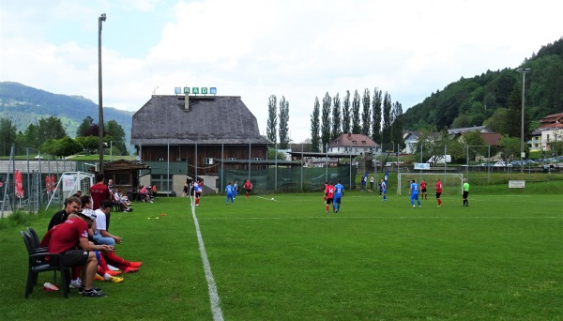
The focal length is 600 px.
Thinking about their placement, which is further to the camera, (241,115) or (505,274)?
(241,115)

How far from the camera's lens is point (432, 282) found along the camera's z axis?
9.79m

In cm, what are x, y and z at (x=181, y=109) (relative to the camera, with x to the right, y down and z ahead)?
(-1234, -631, 7388)

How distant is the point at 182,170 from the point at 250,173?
6.14 m

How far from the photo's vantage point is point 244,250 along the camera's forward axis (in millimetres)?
13945

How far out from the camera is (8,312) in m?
7.73

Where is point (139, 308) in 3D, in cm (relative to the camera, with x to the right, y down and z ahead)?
(-188, 196, 793)

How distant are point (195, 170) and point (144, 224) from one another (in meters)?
35.9

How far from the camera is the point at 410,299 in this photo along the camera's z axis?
27.8ft

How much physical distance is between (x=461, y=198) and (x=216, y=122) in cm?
3644

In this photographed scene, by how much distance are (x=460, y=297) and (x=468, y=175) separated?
54074 millimetres

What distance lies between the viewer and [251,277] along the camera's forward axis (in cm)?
1026

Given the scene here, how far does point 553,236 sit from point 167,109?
60.8m

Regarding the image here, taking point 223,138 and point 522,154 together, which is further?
point 223,138

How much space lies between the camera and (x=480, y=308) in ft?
26.3

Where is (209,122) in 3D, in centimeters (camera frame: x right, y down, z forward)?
(-878, -465, 7319)

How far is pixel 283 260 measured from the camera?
40.2ft

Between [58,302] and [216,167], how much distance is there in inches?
2187

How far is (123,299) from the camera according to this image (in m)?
8.54

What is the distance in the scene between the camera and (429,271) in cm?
1091

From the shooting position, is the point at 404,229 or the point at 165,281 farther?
the point at 404,229

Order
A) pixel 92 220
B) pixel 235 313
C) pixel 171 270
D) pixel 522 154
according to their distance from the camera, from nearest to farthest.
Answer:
pixel 235 313 → pixel 92 220 → pixel 171 270 → pixel 522 154

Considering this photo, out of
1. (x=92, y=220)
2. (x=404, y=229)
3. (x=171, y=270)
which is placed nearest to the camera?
(x=92, y=220)
